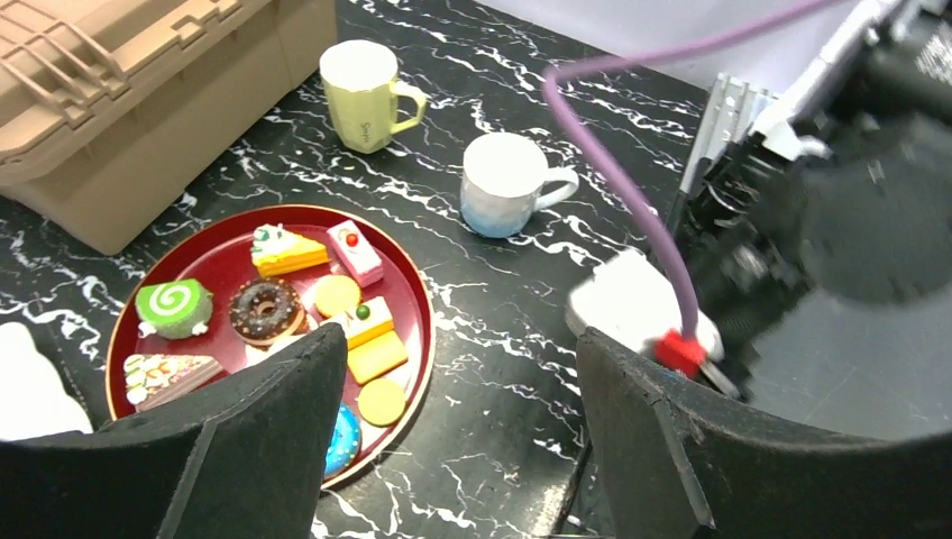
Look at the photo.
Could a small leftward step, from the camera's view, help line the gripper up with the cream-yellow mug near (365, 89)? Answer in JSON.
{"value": "yes"}
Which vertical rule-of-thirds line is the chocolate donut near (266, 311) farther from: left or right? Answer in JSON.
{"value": "right"}
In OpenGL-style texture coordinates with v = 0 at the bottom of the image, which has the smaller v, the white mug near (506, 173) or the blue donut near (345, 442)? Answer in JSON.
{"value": "the blue donut"}
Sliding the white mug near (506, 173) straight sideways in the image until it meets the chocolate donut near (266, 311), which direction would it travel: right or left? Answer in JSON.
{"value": "left"}
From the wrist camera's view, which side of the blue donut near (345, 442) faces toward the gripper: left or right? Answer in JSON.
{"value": "right"}
